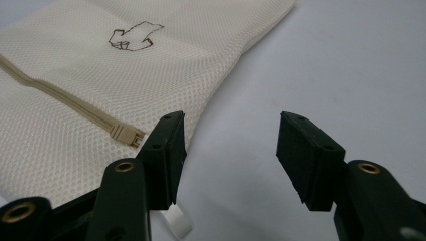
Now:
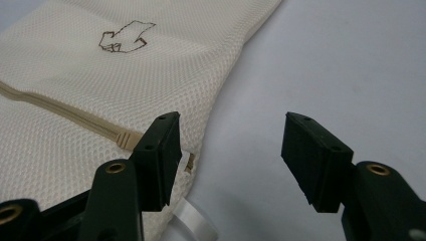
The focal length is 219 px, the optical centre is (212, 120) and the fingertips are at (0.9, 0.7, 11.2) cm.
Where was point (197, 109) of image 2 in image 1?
[188, 111]
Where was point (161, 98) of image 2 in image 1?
[156, 97]
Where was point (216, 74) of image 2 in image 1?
[211, 80]
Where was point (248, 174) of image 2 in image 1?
[234, 175]
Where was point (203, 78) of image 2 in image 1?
[198, 82]
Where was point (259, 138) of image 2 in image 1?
[248, 140]
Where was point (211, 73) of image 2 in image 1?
[206, 78]
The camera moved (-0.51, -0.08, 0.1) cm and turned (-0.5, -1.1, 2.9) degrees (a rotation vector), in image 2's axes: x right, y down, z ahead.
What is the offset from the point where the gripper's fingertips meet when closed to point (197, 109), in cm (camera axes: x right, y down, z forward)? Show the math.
In image 1: (188, 111)
Lens distortion: small
Without the rotation = (188, 111) rotated by (0.5, 1.1, -2.9) degrees = (192, 110)
Shift in x = 192 - 197 = -5 px, too small to triangulate
Depth by eye ≈ 16.5 cm
Right of the camera = (x - centre x) * depth / focal length = (197 - 212) * 16.5 / 219 = -1.1 cm
Down from the camera = (y - centre y) * depth / focal length = (109 - 120) * 16.5 / 219 = -0.8 cm
From the fingertips = (right, down, depth) - fingertips = (-1.1, -0.8, 16.5) - (0.9, 0.7, 11.2) = (-2.0, -1.5, 5.3) cm
Between the fingers? no
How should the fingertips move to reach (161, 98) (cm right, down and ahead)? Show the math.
In image 1: (156, 97)
Lens distortion: small
Without the rotation = (156, 97) rotated by (0.5, 1.1, -2.9) degrees = (159, 98)
Shift in x = 159 - 161 = -2 px, too small to triangulate
Depth by eye ≈ 17.6 cm
Right of the camera = (x - centre x) * depth / focal length = (161 - 212) * 17.6 / 219 = -4.1 cm
Down from the camera = (y - centre y) * depth / focal length = (98 - 120) * 17.6 / 219 = -1.8 cm
From the fingertips = (right, down, depth) - fingertips = (-4.1, -1.8, 17.6) - (0.9, 0.7, 11.2) = (-5.0, -2.5, 6.4) cm
Between the fingers? no
